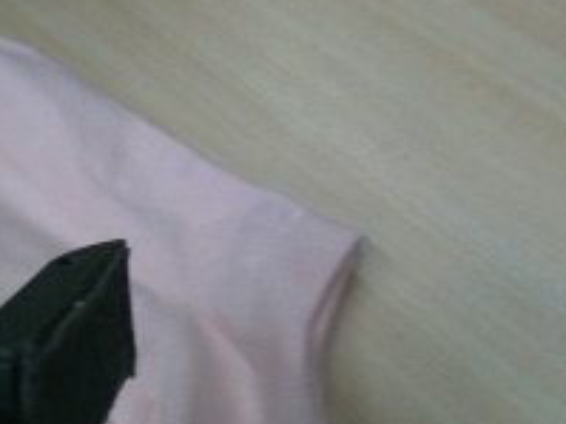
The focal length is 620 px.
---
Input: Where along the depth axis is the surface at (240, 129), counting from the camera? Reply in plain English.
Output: In camera coordinates, the surface at (240, 129) has a depth of 20 cm.
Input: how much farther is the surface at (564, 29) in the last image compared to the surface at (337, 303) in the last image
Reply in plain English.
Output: Depth-wise, the surface at (564, 29) in the last image exceeds the surface at (337, 303) in the last image by 3 cm.
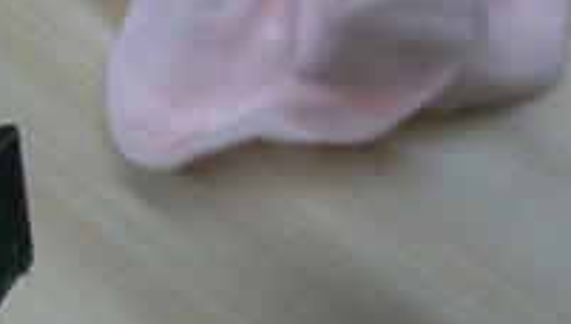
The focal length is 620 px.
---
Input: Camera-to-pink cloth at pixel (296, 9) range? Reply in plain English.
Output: Looking through the camera, the pink cloth at pixel (296, 9) is about 17 cm away.
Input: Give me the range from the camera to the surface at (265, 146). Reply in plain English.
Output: The surface at (265, 146) lies at roughly 17 cm from the camera.
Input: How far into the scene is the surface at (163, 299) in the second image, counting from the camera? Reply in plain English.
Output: The range from the camera to the surface at (163, 299) in the second image is 16 cm.
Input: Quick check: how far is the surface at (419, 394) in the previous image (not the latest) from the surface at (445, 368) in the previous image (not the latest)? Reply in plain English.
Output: distance from the surface at (419, 394) in the previous image (not the latest) to the surface at (445, 368) in the previous image (not the latest) is roughly 1 cm
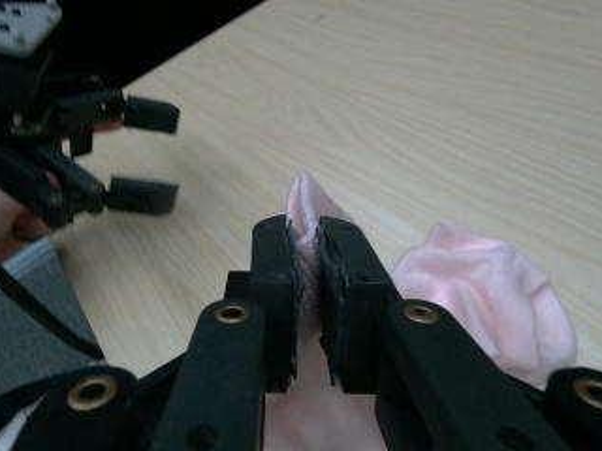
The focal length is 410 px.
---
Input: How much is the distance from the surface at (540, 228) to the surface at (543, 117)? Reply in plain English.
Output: The surface at (540, 228) and the surface at (543, 117) are 10 cm apart.
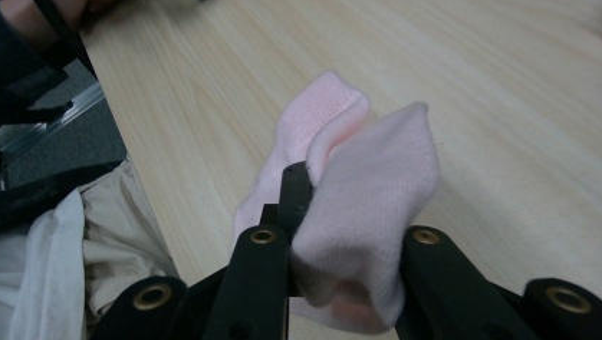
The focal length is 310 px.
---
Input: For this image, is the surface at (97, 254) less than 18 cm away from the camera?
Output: no
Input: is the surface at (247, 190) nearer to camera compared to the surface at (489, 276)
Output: no
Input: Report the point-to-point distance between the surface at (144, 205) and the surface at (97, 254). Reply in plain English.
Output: The direct distance between the surface at (144, 205) and the surface at (97, 254) works out to 5 cm.
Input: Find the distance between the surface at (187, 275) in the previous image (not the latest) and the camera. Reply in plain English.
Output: The camera is separated from the surface at (187, 275) in the previous image (not the latest) by 29 cm.
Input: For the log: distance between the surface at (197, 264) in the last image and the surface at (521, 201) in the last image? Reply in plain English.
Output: The real-world distance between the surface at (197, 264) in the last image and the surface at (521, 201) in the last image is approximately 17 cm.
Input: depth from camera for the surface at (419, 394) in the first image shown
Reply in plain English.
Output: The surface at (419, 394) in the first image shown is at a depth of 16 cm.
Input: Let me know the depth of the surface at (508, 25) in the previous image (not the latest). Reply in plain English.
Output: The picture puts the surface at (508, 25) in the previous image (not the latest) at a depth of 39 cm.
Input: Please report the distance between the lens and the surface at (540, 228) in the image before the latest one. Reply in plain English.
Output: The estimated depth of the surface at (540, 228) in the image before the latest one from the camera is 26 cm.
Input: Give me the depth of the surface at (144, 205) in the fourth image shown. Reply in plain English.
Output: The distance between the lens and the surface at (144, 205) in the fourth image shown is 27 cm.
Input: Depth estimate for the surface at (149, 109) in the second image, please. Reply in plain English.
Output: The depth of the surface at (149, 109) in the second image is 17 cm.
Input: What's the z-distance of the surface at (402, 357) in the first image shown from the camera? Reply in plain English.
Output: The surface at (402, 357) in the first image shown has a depth from the camera of 16 cm.
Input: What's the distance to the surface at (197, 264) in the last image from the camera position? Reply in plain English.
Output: The surface at (197, 264) in the last image appears at a camera distance of 18 cm.
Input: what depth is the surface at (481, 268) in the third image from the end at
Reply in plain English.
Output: The distance from the camera to the surface at (481, 268) in the third image from the end is 15 cm.
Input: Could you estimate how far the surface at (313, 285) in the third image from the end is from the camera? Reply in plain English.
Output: Measured from the camera, the surface at (313, 285) in the third image from the end is 16 cm away.
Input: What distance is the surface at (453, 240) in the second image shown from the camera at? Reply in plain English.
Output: The surface at (453, 240) in the second image shown is at a depth of 16 cm.
